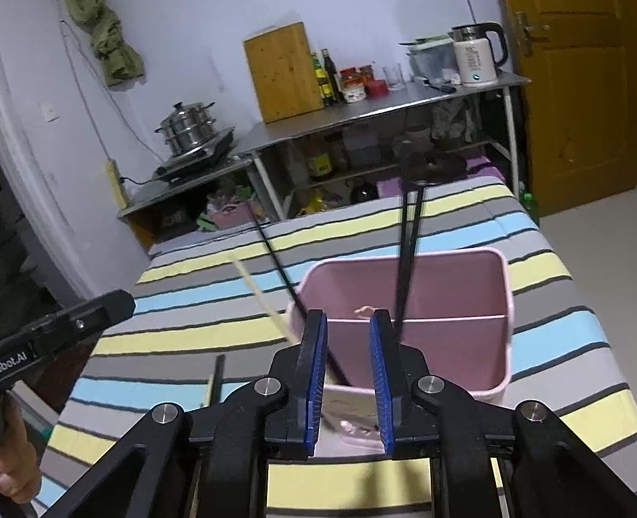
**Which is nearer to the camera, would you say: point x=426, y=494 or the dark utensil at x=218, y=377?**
point x=426, y=494

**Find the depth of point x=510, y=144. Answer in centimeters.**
111.8 centimeters

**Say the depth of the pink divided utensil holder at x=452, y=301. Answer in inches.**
9.4 inches

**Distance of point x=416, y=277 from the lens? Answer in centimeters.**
24.3 centimeters

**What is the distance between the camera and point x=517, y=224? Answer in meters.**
0.411 meters

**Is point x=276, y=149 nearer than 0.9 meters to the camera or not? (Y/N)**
N

